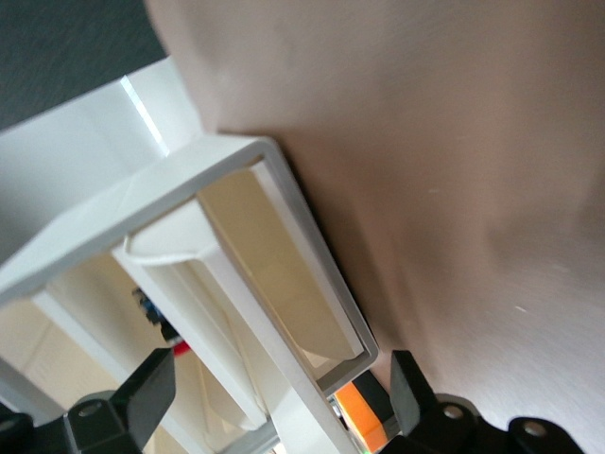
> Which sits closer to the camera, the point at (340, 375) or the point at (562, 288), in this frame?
point at (562, 288)
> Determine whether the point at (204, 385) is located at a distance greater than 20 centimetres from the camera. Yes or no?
yes
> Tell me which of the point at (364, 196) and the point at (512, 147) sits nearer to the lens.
point at (512, 147)
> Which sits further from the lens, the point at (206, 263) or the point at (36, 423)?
point at (36, 423)
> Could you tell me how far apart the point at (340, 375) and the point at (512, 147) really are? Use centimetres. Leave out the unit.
36.1
